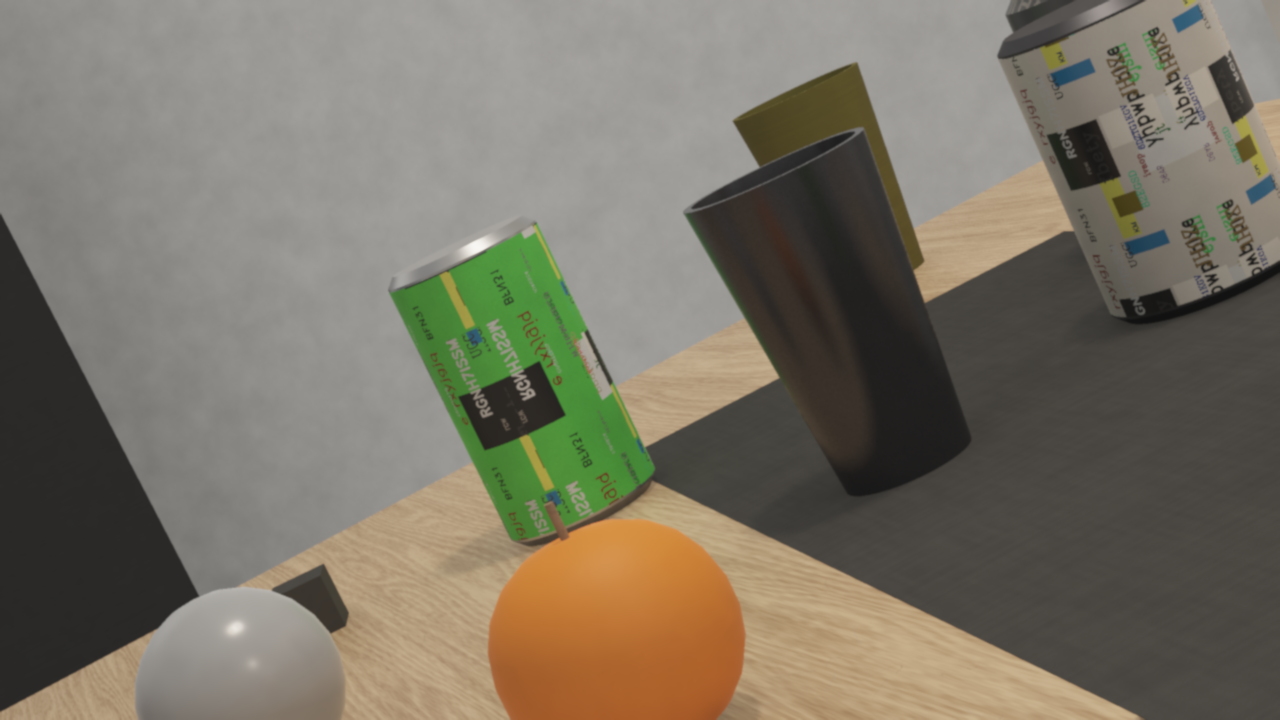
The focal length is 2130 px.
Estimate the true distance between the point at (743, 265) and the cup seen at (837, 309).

around 3.3 centimeters

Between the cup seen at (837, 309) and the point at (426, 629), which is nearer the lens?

the cup seen at (837, 309)

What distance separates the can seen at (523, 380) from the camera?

around 83.6 centimeters

